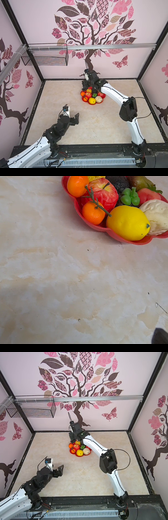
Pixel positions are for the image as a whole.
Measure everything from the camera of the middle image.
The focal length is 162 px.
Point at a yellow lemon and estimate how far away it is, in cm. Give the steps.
Position in the image: (128, 222)
Endpoints: (112, 210), (147, 233)
Span in pixels = √((147 - 112)² + (233 - 210)²) = 42 px
Physical span ≈ 7.2 cm
Depth = focal length · physical span / span in pixels = 162 · 7.2 / 42 = 27.8 cm
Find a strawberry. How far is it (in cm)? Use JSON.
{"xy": [146, 195], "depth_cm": 35.8}
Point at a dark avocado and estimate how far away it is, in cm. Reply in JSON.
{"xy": [116, 180], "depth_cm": 37.4}
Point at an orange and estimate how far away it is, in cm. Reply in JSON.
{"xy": [77, 182], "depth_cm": 28.6}
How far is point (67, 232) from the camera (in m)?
0.316
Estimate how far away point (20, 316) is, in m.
0.215
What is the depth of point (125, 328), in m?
0.242
